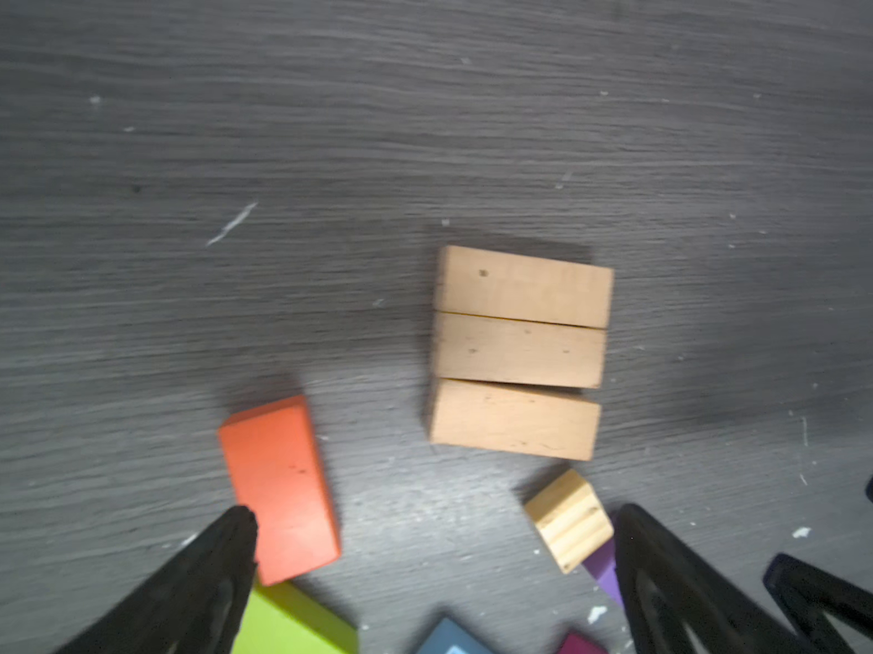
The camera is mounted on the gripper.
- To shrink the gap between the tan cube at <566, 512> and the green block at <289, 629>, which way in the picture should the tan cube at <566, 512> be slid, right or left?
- Left
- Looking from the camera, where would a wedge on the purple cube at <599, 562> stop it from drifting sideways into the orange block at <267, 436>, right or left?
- Left
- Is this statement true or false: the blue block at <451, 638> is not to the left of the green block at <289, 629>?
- True
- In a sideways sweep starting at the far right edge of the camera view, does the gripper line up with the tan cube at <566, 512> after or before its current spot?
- Before
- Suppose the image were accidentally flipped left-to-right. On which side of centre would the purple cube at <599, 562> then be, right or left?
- Left
